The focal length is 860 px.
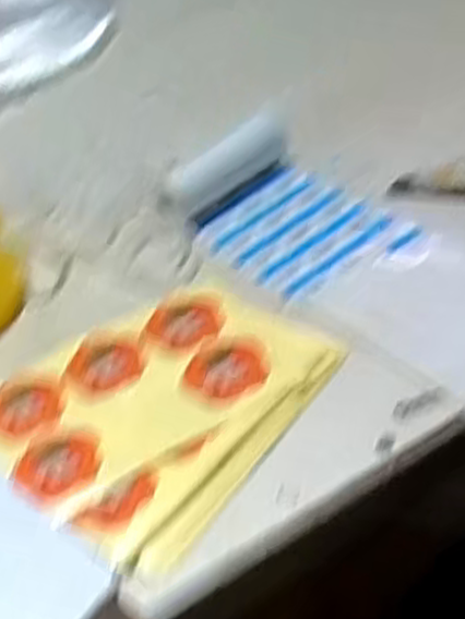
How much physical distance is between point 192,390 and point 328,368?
8.7 centimetres

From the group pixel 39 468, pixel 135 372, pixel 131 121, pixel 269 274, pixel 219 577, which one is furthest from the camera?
pixel 131 121

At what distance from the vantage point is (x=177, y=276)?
631 mm

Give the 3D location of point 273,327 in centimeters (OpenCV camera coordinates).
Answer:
(2.7, 1.3, 58.4)

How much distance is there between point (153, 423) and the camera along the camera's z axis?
528 millimetres

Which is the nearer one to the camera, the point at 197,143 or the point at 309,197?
the point at 309,197

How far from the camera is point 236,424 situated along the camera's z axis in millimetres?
519

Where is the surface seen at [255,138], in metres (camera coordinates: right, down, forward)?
(0.018, -0.134, 0.709)

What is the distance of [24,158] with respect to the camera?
0.804 m

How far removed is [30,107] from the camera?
856 millimetres

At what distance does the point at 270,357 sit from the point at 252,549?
0.439 ft

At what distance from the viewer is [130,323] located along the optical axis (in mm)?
596

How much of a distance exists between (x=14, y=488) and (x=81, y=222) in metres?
0.274

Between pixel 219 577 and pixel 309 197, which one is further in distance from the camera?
pixel 309 197

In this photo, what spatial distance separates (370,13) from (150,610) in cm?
79.0

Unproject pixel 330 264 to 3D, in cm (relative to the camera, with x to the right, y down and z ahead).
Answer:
(7.0, -3.1, 62.8)

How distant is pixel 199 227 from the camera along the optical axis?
665mm

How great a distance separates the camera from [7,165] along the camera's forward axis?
0.804 meters

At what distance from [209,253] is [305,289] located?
0.260 feet

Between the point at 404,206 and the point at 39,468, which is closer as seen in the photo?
the point at 39,468

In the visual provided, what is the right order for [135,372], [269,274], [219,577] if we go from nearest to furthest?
[219,577], [135,372], [269,274]

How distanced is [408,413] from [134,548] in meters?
0.181

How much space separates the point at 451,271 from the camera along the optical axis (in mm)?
592
